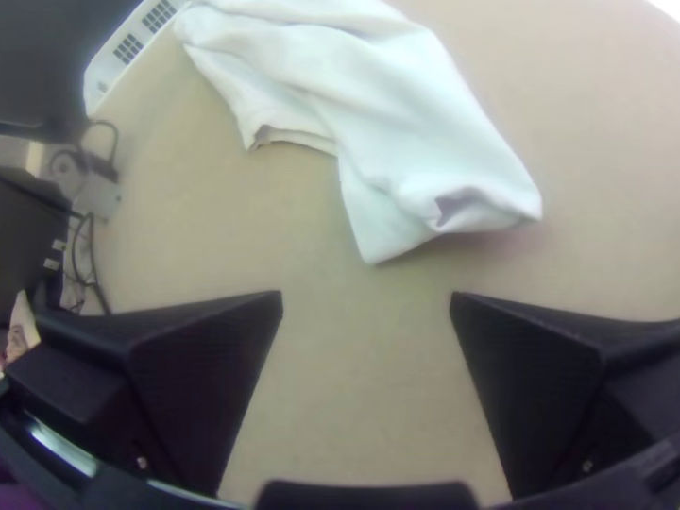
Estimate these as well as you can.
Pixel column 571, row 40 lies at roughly 0.202m from the camera.
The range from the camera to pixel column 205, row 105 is 0.339m.
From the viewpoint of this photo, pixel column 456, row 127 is 0.191m away.
